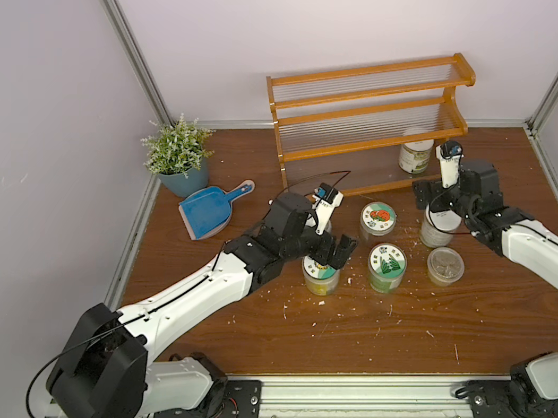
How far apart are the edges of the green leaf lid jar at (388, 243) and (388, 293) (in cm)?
11.2
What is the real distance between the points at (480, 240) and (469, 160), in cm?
14.8
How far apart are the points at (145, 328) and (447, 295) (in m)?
0.665
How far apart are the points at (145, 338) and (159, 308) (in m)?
0.041
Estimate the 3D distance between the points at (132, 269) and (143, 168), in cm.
24.9
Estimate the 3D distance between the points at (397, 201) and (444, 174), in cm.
27.7
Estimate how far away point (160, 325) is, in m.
0.455
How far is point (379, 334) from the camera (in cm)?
82.9
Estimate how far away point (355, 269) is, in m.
0.926
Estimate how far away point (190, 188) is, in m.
1.047
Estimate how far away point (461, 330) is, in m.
0.835
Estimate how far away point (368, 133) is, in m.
0.998
